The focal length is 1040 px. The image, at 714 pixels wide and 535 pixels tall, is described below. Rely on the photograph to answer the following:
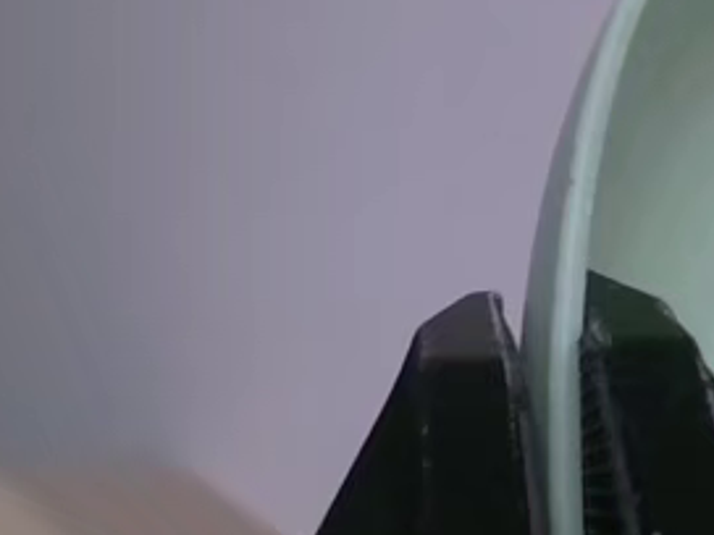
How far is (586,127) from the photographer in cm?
8.2

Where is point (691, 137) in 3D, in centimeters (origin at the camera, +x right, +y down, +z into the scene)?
(3.9, -1.5, 11.9)

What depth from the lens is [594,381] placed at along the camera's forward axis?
2.83 inches

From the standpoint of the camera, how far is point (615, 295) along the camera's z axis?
0.079 m

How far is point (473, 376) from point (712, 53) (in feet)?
0.218

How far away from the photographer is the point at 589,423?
7.1 centimetres

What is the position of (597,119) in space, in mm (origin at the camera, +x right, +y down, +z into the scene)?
(20, -12, 83)

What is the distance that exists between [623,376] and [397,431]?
0.053ft

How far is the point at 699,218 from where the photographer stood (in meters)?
0.120

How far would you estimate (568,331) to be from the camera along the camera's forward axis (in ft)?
0.248

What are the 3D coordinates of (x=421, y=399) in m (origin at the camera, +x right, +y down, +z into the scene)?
(0.005, 0.009, 0.072)

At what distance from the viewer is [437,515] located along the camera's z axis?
0.210 ft

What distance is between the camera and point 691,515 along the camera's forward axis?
63 mm

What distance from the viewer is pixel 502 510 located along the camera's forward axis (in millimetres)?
64
